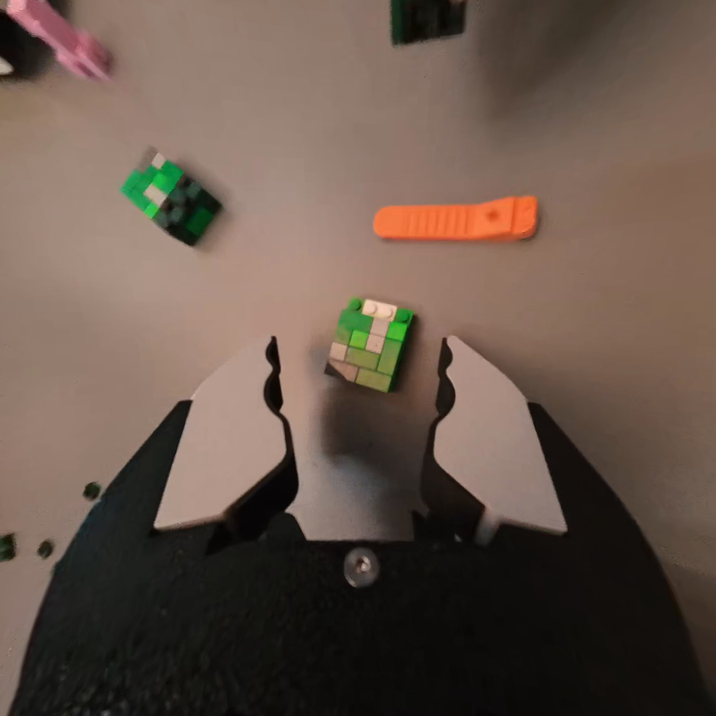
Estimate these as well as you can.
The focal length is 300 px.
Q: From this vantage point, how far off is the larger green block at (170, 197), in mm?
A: approximately 169 millimeters
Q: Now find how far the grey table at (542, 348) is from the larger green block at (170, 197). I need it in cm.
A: approximately 21.0 centimeters
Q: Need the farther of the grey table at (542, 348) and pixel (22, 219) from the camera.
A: pixel (22, 219)
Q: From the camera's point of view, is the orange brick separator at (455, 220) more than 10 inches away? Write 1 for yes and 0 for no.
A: 0
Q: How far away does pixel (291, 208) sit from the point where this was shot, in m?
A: approximately 0.170 meters
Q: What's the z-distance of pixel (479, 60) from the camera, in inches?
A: approximately 5.9 inches
